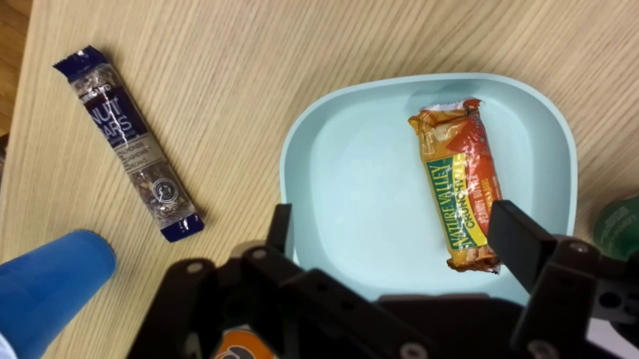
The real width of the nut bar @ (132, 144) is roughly 3.2 cm.
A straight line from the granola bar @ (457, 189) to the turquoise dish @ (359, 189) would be 7.5 cm long.
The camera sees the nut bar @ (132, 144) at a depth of 28.8 cm.
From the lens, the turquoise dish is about 28.4 cm away.
